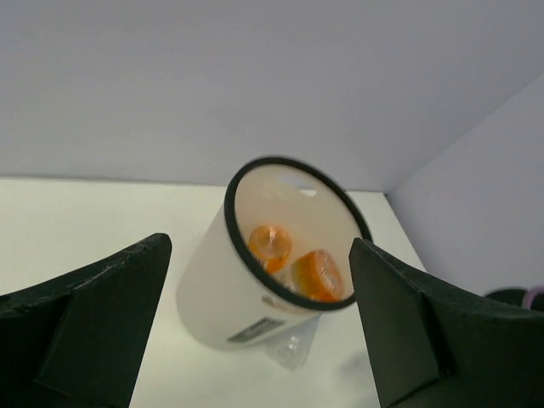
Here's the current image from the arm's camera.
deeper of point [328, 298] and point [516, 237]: point [516, 237]
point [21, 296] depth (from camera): 8 cm
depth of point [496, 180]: 78 cm
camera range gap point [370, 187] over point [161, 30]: 54 cm
